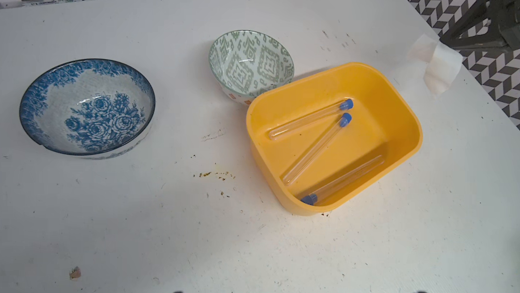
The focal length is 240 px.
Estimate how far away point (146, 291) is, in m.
0.255
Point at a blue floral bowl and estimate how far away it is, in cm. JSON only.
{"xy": [88, 103], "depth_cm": 29.8}
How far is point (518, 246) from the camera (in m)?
0.404
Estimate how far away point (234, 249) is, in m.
0.293
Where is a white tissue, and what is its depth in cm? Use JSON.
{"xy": [443, 59], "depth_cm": 34.1}
